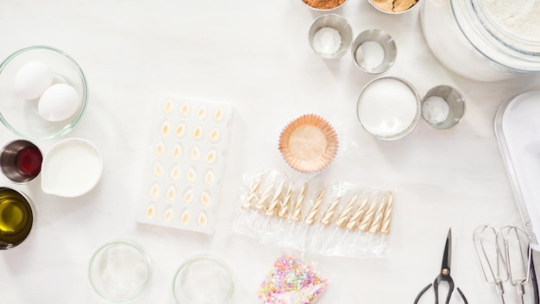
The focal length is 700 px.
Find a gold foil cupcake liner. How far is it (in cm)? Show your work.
Pixel: (308, 143)
Edges: (279, 149), (336, 137)
Span in the image = √((336 - 279)² + (149 - 137)²) = 58 px
Real span ≈ 7.3 cm
Distance from the camera = focal length · real span / span in the image = 700 · 7.3 / 58 = 88.1 cm
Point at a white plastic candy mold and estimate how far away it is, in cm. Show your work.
Pixel: (185, 163)
Edges: (175, 227), (196, 99)
Span in the image = √((196 - 175)² + (227 - 99)²) = 130 px
Real span ≈ 16.3 cm
Distance from the camera = focal length · real span / span in the image = 700 · 16.3 / 130 = 87.8 cm
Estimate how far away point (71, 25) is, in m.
0.901
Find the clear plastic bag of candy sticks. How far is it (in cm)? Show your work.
Pixel: (316, 214)
Edges: (240, 204), (390, 224)
Span in the image = √((390 - 240)² + (224 - 204)²) = 151 px
Real span ≈ 19.2 cm
Distance from the camera = focal length · real span / span in the image = 700 · 19.2 / 151 = 89.0 cm
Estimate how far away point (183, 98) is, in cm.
88.6
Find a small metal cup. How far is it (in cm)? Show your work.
Pixel: (367, 53)
Edges: (353, 44), (395, 58)
Span in the image = √((395 - 353)² + (58 - 44)²) = 44 px
Real span ≈ 5.6 cm
Distance from the camera = focal length · real span / span in the image = 700 · 5.6 / 44 = 89.1 cm
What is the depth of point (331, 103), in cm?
89.2
